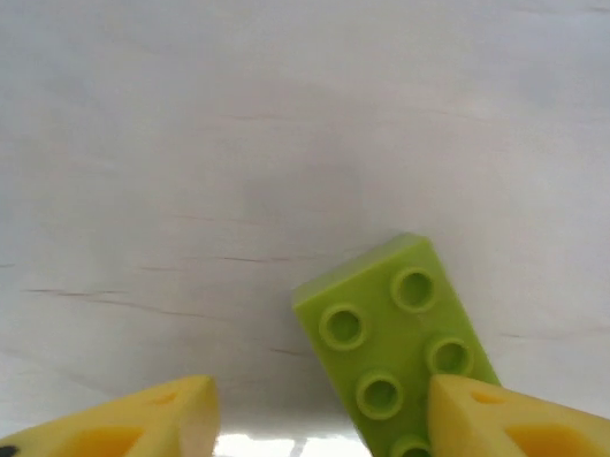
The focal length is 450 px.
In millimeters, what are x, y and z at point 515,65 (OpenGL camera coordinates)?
(52, 41, -110)

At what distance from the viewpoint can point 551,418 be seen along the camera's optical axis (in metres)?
0.07

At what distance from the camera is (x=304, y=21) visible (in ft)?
0.36

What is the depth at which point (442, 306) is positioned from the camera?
9.2cm

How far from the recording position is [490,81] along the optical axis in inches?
4.32

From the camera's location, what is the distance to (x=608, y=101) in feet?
0.36

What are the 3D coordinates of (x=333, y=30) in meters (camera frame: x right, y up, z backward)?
(0.007, 0.048, -0.109)

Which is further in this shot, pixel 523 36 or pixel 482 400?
pixel 523 36

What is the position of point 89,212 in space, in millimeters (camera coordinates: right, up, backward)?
(-52, 4, -111)

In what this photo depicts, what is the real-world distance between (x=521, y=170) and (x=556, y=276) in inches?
1.12

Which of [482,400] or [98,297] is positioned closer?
[482,400]

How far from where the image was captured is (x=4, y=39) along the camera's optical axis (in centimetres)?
10.9

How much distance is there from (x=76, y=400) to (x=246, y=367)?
4.3cm

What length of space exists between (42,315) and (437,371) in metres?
0.09

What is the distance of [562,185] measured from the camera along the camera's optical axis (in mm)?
111

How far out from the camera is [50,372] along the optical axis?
11.2cm

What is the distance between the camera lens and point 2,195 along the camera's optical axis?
4.35 inches

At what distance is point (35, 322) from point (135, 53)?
70mm

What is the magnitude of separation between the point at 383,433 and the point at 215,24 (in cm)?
10.0

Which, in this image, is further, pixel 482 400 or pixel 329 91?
pixel 329 91

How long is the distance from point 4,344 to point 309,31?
107mm
